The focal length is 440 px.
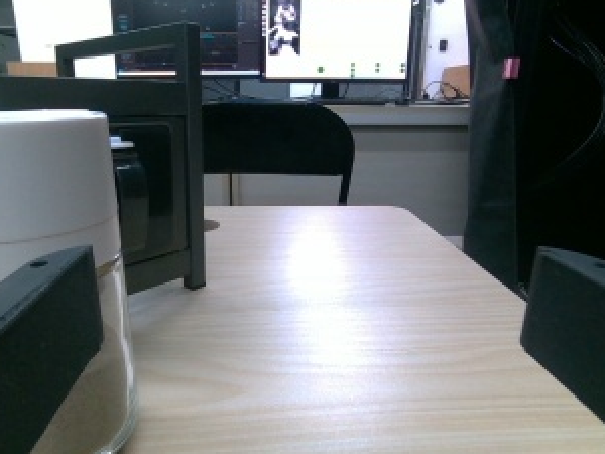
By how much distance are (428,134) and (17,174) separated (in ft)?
5.347

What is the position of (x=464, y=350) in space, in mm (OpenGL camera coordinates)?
(87, -66, -242)

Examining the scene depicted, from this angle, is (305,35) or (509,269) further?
(305,35)

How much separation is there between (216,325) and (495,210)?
1.168 m

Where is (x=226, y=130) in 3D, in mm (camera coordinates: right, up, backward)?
(-169, 215, -973)

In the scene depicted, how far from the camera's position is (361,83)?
1814 millimetres

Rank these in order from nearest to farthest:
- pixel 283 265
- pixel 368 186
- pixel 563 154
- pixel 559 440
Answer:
pixel 559 440 < pixel 283 265 < pixel 563 154 < pixel 368 186

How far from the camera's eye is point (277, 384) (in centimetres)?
20.4

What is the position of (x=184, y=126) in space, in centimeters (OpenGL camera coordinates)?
(-6.0, 5.1, -22.1)

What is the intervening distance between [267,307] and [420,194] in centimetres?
148.3

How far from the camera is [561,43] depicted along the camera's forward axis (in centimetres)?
122.4

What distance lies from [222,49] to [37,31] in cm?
322.3

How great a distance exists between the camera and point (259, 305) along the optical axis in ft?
0.931

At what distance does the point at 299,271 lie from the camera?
344mm

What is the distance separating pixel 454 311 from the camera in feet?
0.946

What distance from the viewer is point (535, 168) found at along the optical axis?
1.265 m

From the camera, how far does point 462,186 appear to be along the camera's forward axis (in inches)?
65.32

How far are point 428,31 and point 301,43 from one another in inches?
121.95

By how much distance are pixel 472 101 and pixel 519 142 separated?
0.184 metres

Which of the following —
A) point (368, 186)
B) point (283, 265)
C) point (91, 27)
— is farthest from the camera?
point (91, 27)

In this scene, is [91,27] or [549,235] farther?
[91,27]

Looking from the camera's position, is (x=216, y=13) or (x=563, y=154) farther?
(x=216, y=13)

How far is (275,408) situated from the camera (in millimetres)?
188
